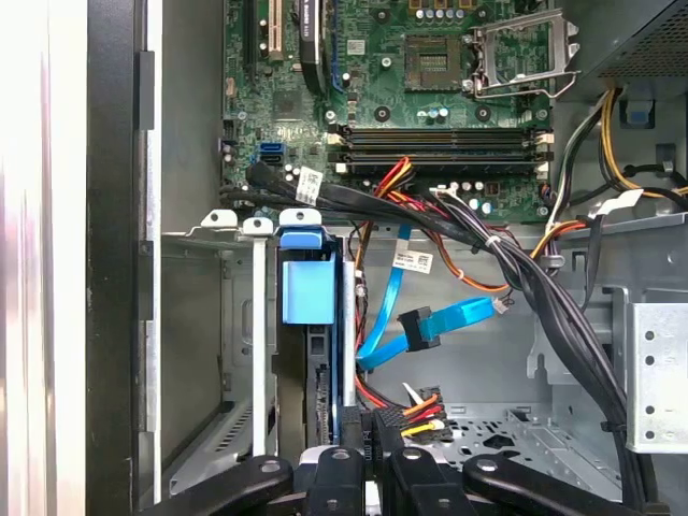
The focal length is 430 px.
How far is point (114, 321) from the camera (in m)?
0.163
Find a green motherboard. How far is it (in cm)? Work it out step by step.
Location: (400, 56)
Edges: (224, 111), (549, 111)
Span in the image = 549 - 224 = 325 px
Real span ≈ 24.3 cm
Distance from the camera = focal length × real span / span in the image = 430 × 24.3 / 325 = 32.2 cm
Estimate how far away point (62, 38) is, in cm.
34.4
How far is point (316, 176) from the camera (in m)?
0.240
